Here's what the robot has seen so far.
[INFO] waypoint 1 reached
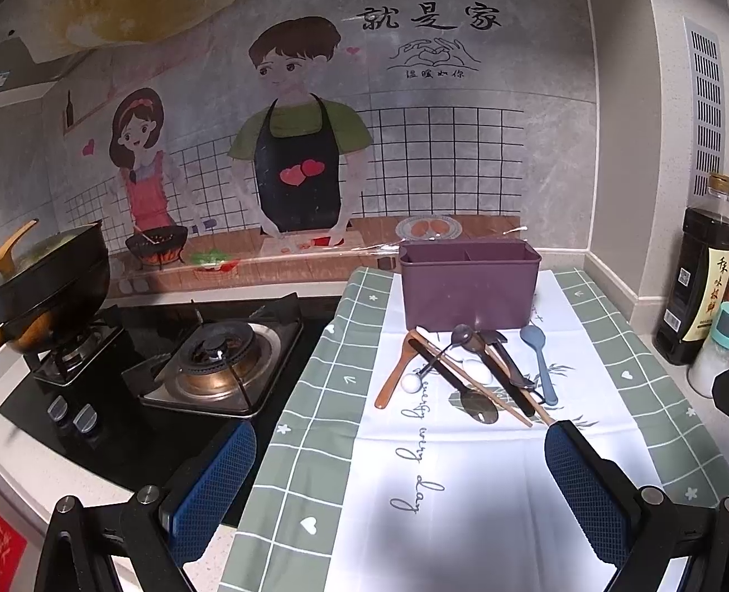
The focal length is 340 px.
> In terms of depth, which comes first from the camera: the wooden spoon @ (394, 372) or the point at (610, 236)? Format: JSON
{"answer": "wooden spoon @ (394, 372)"}
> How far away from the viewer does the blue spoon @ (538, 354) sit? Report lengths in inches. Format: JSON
{"answer_in": 15.5}
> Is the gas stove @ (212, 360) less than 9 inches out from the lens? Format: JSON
{"answer": false}
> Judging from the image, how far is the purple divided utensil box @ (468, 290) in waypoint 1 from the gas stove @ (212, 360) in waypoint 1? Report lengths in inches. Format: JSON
{"answer_in": 13.7}
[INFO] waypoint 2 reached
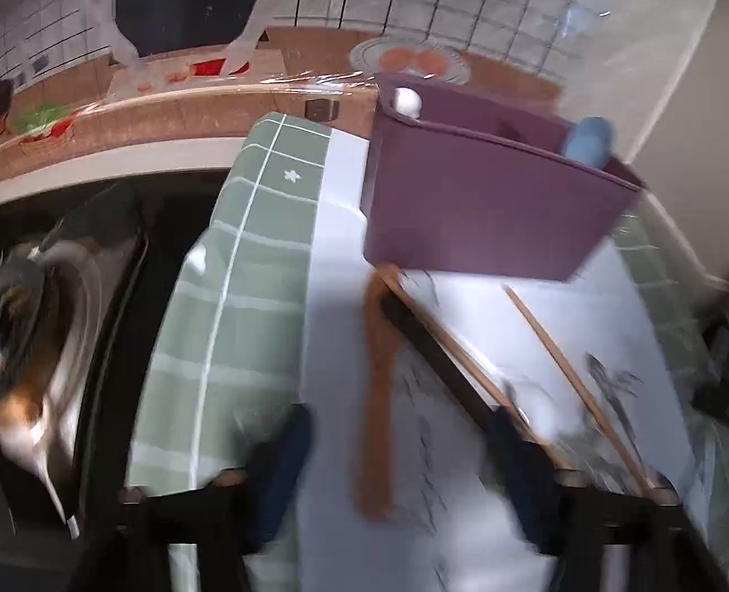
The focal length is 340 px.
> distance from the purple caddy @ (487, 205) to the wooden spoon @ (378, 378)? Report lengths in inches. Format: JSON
{"answer_in": 4.5}
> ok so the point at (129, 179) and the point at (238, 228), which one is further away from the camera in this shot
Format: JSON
{"answer": "point at (129, 179)"}
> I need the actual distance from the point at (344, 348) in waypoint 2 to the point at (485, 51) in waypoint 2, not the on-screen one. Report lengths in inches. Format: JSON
{"answer_in": 12.1}
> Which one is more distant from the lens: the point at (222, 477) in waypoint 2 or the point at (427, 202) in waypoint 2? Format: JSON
{"answer": "point at (427, 202) in waypoint 2"}
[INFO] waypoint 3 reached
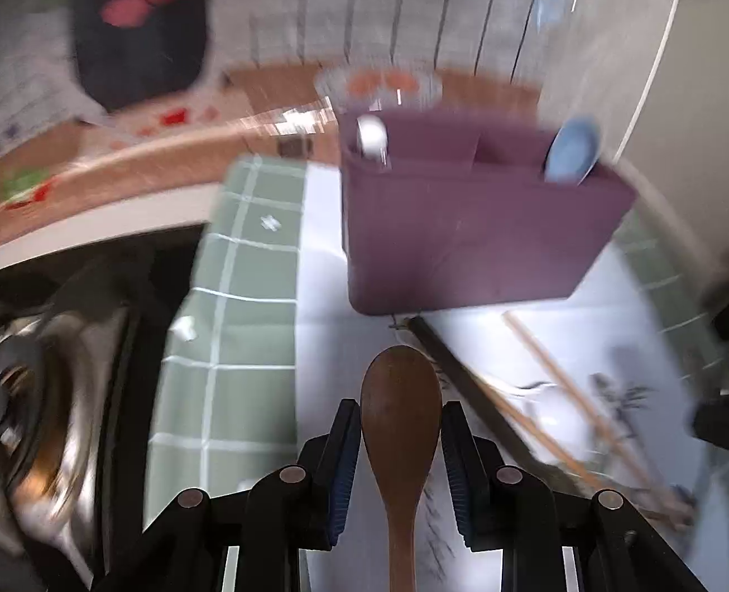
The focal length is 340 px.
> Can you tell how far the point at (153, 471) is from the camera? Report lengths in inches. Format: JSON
{"answer_in": 5.2}
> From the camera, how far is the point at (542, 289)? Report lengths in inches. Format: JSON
{"answer_in": 8.8}
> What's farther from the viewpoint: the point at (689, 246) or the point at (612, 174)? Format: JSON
{"answer": "point at (689, 246)"}
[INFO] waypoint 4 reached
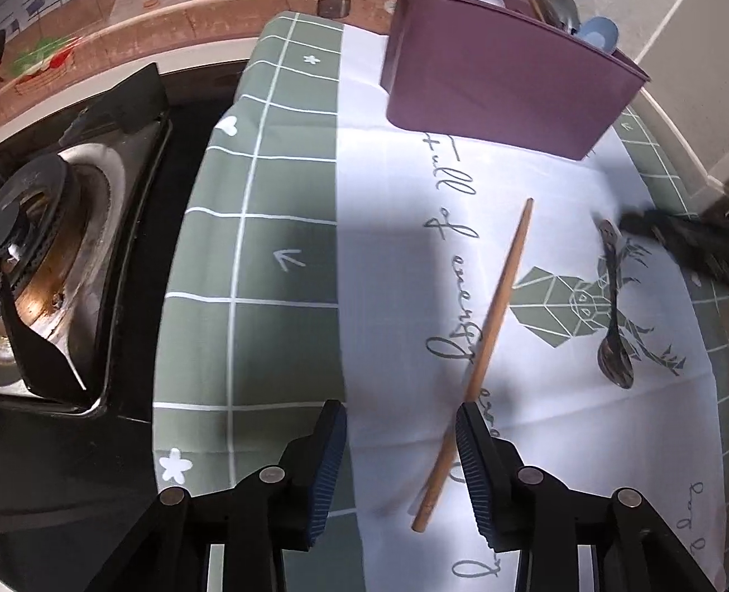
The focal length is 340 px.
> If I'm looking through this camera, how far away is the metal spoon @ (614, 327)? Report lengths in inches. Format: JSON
{"answer_in": 7.0}
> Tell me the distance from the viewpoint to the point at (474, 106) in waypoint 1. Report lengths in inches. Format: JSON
{"answer_in": 19.3}
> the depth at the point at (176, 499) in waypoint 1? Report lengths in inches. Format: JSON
{"answer_in": 2.5}
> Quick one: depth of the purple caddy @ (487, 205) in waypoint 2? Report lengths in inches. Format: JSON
{"answer_in": 7.2}
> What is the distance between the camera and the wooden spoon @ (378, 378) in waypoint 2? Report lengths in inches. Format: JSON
{"answer_in": 7.1}
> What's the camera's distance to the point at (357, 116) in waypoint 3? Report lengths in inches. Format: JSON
{"answer_in": 7.2}
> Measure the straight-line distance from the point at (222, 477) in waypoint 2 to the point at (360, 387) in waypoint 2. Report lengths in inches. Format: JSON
{"answer_in": 4.2}
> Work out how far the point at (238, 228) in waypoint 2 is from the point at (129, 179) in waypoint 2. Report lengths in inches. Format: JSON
{"answer_in": 6.3}
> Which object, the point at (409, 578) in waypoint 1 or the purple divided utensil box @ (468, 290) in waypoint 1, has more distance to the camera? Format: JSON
{"answer": "purple divided utensil box @ (468, 290) in waypoint 1"}
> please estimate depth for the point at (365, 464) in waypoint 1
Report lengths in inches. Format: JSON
{"answer_in": 11.3}
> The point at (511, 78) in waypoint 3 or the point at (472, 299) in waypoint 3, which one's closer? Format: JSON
{"answer": "point at (472, 299) in waypoint 3"}
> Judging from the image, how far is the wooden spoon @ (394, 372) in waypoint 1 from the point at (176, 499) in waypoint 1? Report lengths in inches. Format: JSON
{"answer_in": 13.9}
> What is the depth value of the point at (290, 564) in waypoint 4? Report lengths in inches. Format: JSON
{"answer_in": 4.1}
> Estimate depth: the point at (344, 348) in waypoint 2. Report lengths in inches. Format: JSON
{"answer_in": 7.4}
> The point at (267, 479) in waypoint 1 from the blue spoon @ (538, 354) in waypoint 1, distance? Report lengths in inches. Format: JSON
{"answer_in": 13.7}
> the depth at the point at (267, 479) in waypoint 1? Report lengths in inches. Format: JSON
{"answer_in": 10.3}
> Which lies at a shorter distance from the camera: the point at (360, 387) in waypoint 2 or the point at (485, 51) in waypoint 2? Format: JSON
{"answer": "point at (360, 387) in waypoint 2"}
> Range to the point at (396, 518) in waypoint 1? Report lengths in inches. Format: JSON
{"answer_in": 9.3}
